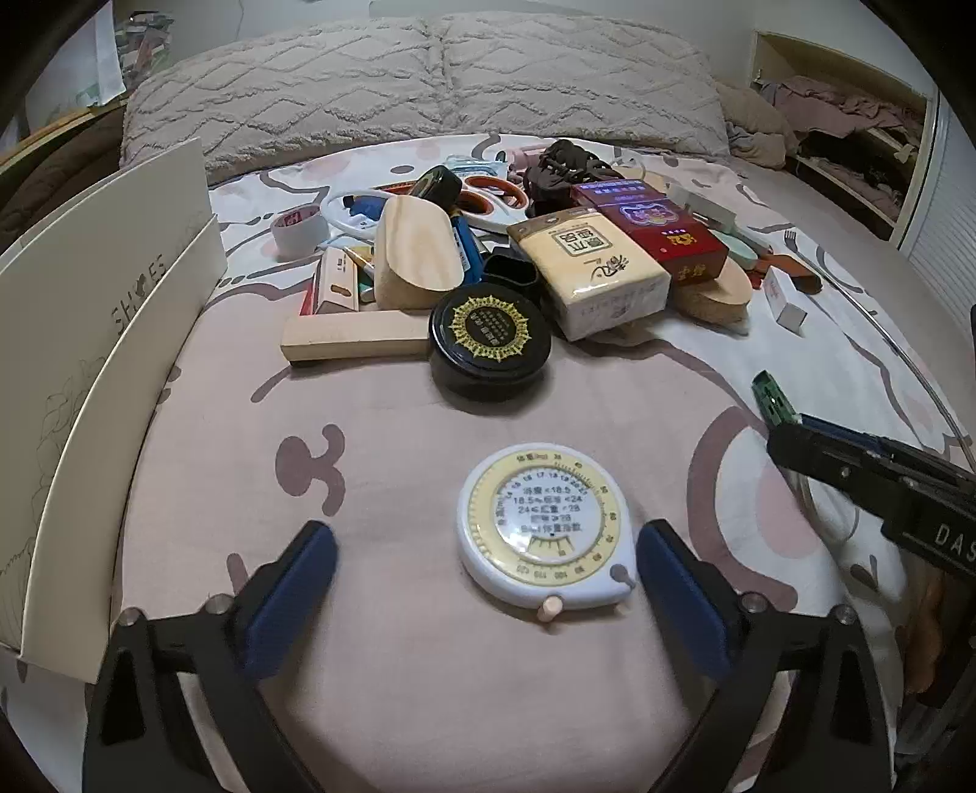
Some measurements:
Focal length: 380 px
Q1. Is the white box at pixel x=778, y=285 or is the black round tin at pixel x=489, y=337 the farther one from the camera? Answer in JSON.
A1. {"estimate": "white box"}

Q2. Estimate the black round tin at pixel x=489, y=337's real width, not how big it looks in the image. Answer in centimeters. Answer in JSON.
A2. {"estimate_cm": 4.8}

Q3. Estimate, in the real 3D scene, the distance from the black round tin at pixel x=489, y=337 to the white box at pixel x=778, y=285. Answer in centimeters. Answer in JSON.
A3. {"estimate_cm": 23.2}

